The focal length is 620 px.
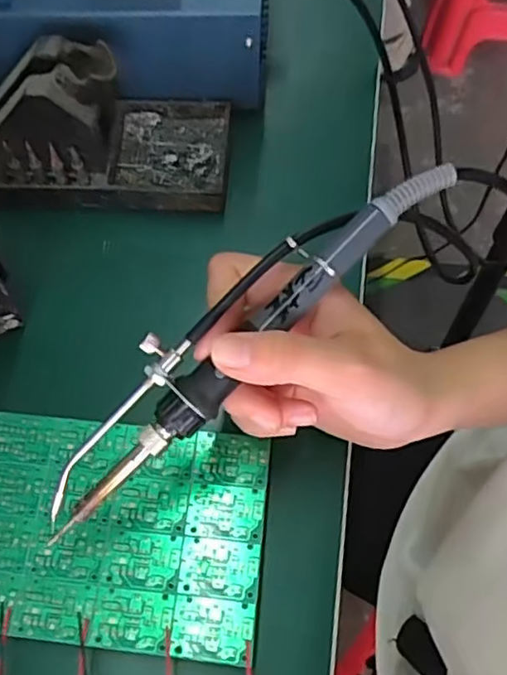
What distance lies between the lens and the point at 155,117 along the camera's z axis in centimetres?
41.0

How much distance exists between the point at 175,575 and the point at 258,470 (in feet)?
0.199

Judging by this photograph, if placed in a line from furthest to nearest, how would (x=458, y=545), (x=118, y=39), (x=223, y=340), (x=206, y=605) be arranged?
(x=118, y=39)
(x=458, y=545)
(x=206, y=605)
(x=223, y=340)

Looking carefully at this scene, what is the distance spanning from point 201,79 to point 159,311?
146mm

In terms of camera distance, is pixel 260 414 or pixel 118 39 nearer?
pixel 260 414

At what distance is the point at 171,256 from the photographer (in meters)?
0.376

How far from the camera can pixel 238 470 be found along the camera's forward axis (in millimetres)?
289

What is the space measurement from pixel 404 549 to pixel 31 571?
285mm

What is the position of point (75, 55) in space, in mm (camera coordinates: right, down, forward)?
(-97, -151, 348)

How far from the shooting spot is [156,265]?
1.217 feet

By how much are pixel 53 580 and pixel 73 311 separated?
15.2cm

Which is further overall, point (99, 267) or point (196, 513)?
point (99, 267)

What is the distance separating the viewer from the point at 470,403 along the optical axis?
0.281 m

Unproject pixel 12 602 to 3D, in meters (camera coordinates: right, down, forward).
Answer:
(-0.106, 0.117, 0.257)

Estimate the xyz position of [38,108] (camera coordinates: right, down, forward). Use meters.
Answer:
(-0.115, -0.121, 0.338)

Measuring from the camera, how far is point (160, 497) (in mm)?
282

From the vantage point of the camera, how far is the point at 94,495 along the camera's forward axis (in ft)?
0.803

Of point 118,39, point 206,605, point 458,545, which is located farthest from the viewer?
point 118,39

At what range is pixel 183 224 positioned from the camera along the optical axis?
385mm

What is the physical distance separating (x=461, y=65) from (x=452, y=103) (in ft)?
0.271

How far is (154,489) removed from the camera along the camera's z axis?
28.4 centimetres

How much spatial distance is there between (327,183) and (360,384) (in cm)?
24.3

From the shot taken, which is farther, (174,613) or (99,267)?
(99,267)
